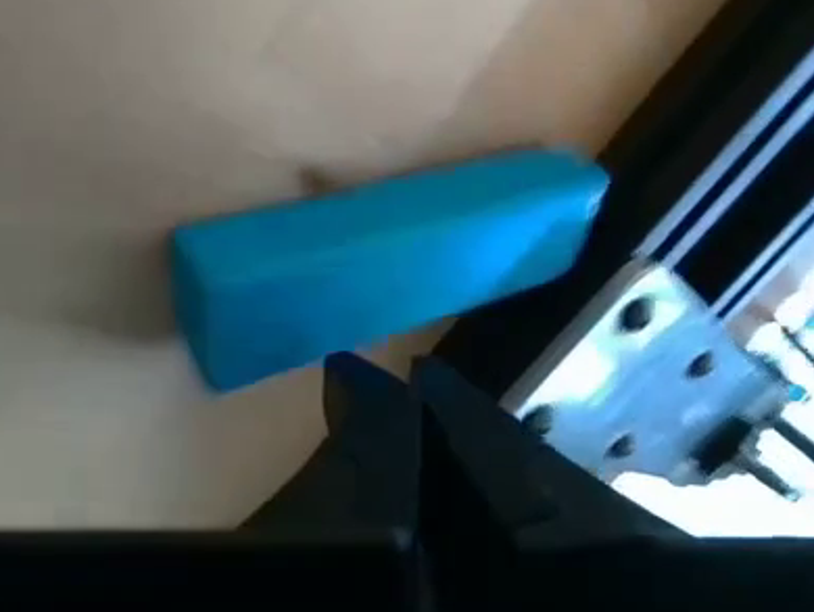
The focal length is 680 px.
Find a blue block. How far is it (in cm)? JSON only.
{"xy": [309, 276], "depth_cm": 9.9}
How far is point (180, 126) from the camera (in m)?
0.090
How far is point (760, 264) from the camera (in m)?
0.160
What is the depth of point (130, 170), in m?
0.090
